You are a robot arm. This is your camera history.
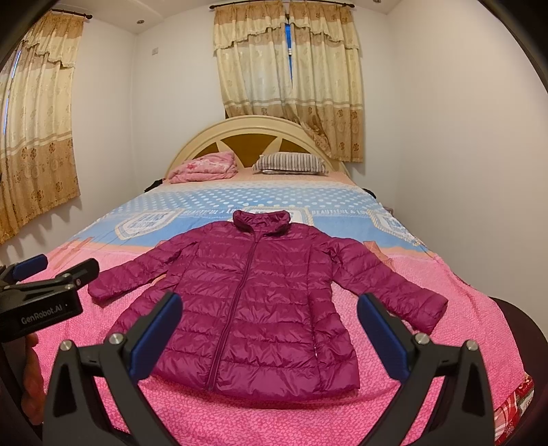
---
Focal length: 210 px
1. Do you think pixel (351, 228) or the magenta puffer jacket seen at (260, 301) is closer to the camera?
The magenta puffer jacket seen at (260, 301).
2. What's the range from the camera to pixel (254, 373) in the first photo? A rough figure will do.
About 26 centimetres.
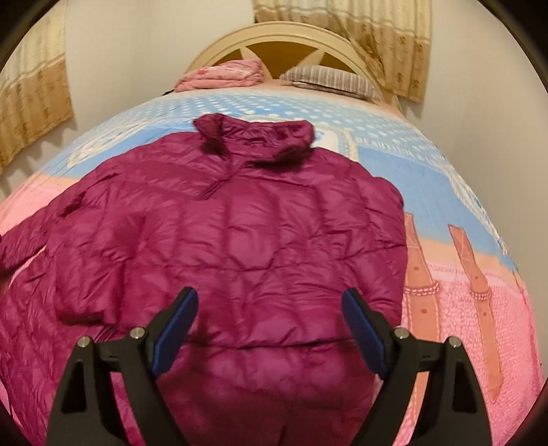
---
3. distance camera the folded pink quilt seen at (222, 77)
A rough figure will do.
About 105 centimetres.
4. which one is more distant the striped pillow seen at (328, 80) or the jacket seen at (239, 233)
The striped pillow.
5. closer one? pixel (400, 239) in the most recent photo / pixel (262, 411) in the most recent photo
Pixel (262, 411) in the most recent photo.
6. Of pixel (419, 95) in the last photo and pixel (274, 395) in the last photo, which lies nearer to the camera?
Pixel (274, 395) in the last photo.
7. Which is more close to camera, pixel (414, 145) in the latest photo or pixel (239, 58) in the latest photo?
Pixel (414, 145) in the latest photo.
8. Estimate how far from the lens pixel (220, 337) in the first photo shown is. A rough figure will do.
About 32 centimetres.
